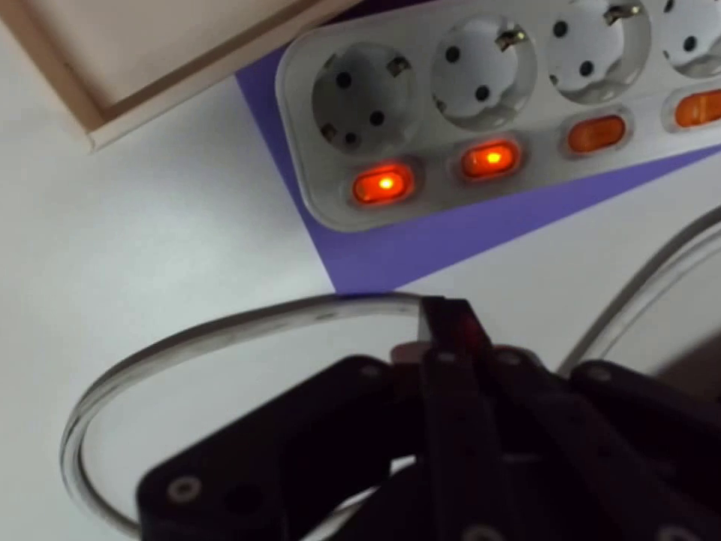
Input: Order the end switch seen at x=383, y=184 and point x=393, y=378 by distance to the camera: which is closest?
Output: Point x=393, y=378 is in front.
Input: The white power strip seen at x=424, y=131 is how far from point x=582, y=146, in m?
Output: ~0.062 m
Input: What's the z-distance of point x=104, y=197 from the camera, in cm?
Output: I'd estimate 23.1 cm.
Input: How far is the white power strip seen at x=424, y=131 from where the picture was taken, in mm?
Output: It's about 201 mm away.
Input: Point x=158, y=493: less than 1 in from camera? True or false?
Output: false
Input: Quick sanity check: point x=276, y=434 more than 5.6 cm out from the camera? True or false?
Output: true
